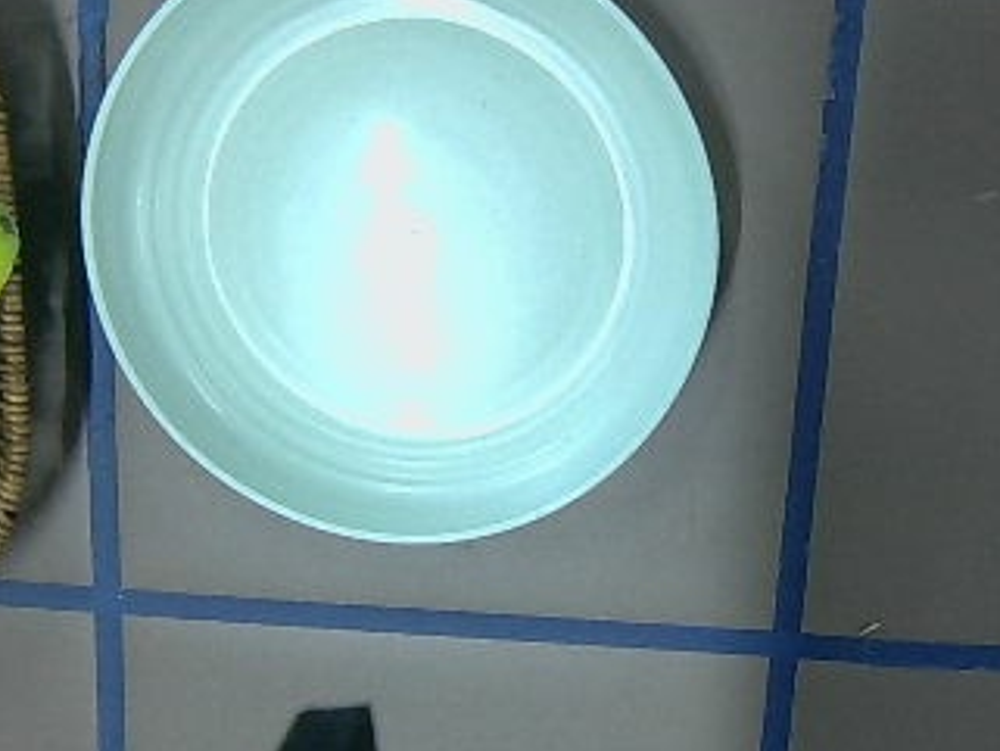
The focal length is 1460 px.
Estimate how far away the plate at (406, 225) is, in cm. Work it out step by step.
Real size ≈ 19.7 cm
Edge pixels: (82, 227), (718, 227)
Apparent size = 718 - 82 = 636 px
Depth = focal length * real size / apparent size = 1460 * 19.7 / 636 = 45.2 cm
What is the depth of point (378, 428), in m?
0.485
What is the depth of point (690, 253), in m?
0.460
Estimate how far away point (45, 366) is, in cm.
48.9
